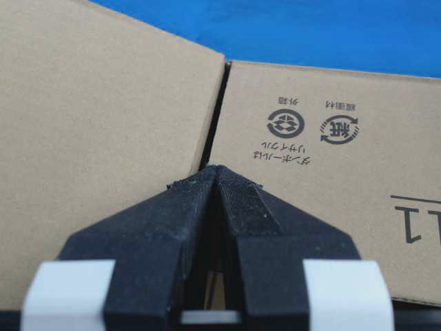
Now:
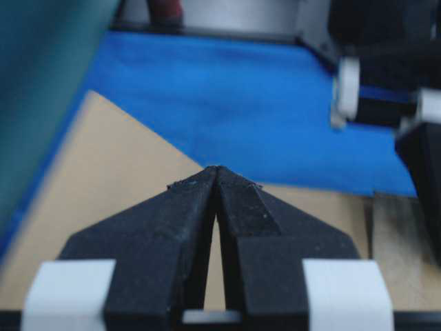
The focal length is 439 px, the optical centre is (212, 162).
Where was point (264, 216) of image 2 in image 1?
on the gripper
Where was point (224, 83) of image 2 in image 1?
out of view
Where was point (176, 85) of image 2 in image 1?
out of view
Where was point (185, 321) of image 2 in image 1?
on the gripper
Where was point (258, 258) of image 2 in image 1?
on the gripper
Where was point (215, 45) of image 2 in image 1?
out of view
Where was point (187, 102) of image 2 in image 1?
out of view
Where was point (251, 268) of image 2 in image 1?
on the gripper
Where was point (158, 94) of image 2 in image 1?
out of view
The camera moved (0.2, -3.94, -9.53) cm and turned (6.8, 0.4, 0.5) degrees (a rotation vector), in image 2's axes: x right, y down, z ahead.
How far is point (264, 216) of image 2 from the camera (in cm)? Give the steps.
In image 1: it moves with the camera, so can't triangulate
Depth ≈ 9.5 cm
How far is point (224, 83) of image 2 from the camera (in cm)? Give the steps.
In image 1: out of view, so can't triangulate
Depth ≈ 53.3 cm
